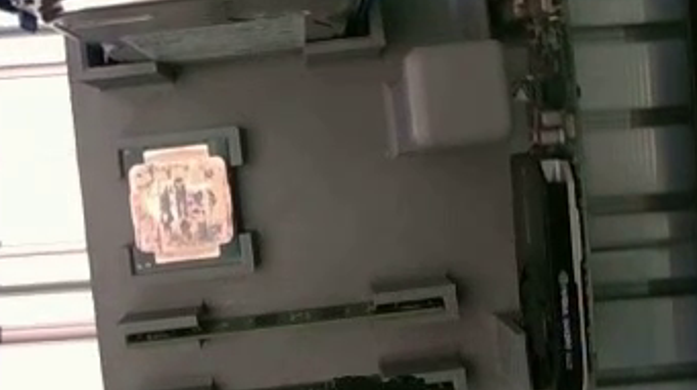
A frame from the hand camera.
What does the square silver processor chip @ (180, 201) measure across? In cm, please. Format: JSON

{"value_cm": 4.4}

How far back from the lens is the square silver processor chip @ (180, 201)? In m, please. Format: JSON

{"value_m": 0.347}

